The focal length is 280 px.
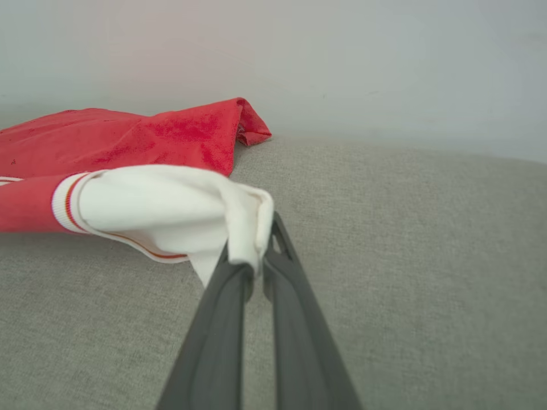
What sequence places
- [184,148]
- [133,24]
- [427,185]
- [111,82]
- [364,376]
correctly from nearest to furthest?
[364,376] → [427,185] → [184,148] → [133,24] → [111,82]

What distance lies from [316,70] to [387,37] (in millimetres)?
97

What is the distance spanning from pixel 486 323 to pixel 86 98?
2.076ft

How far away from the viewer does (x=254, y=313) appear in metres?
0.180

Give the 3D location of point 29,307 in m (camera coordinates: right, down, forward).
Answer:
(-0.175, 0.074, 0.184)

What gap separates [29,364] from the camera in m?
0.163

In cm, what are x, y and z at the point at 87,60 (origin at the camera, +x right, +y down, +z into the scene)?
(-30.4, -23.7, 42.6)

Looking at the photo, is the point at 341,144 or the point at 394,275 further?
the point at 341,144

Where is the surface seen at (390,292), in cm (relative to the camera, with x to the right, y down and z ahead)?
(8.1, 6.1, 19.9)

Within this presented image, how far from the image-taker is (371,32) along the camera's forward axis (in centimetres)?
35.7

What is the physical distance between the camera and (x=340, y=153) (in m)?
0.298

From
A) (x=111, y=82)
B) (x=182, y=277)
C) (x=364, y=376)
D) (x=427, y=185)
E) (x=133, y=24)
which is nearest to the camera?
(x=364, y=376)

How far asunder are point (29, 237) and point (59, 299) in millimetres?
73

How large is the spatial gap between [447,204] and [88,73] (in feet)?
1.816

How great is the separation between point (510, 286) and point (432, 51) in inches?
12.06

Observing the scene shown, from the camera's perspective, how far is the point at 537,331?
18.7 cm

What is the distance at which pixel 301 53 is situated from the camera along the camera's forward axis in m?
0.386

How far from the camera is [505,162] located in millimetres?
299

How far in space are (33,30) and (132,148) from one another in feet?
1.080

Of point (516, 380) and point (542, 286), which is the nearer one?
point (516, 380)

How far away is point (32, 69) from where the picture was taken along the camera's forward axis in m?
0.450

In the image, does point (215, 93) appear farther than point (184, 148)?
Yes

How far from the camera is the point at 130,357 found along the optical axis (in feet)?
0.549
